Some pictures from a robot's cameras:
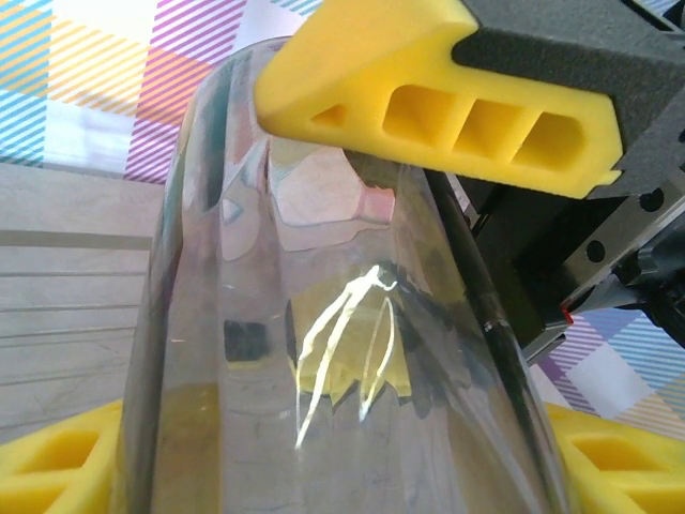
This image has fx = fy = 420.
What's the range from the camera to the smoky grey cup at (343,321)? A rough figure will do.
0.07m
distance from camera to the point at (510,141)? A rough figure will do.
0.07m
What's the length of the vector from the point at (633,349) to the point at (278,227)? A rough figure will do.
0.72m
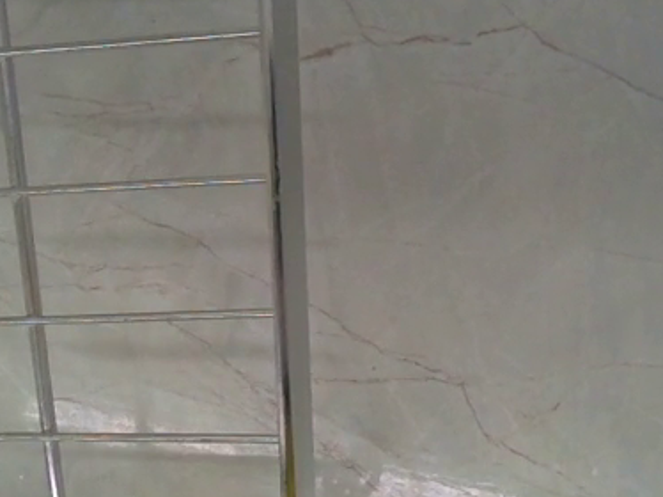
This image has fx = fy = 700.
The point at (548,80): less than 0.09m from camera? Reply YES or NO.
NO
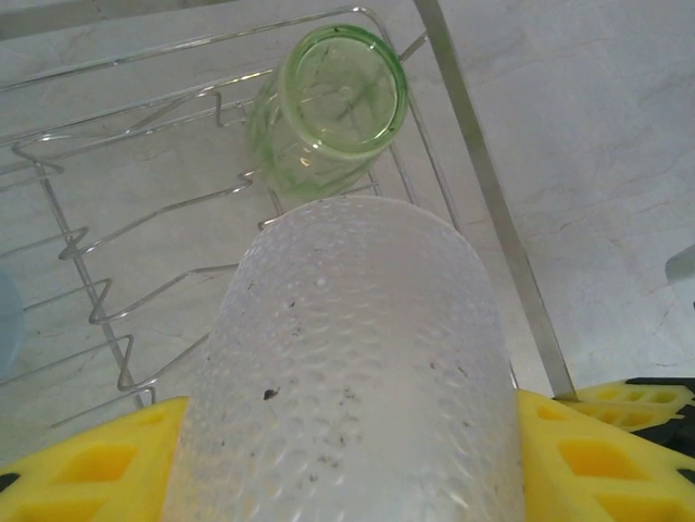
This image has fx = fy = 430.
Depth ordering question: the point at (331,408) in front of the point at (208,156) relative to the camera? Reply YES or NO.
YES
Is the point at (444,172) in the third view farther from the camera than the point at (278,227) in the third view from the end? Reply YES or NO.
YES
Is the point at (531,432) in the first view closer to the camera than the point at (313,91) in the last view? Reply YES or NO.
YES
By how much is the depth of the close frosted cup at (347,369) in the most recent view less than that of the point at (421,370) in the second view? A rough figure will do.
0.11m
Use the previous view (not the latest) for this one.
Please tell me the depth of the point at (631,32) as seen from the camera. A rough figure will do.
0.16m
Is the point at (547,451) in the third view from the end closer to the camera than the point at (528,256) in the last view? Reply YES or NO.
YES
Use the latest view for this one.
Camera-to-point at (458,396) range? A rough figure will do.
0.07m
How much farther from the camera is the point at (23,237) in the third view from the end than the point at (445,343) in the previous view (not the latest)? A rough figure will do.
0.22m
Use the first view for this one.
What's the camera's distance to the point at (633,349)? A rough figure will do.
0.62m
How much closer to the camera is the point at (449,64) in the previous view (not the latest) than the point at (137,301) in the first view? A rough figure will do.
0.24m
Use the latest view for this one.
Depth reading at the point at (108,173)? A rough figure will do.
0.25m
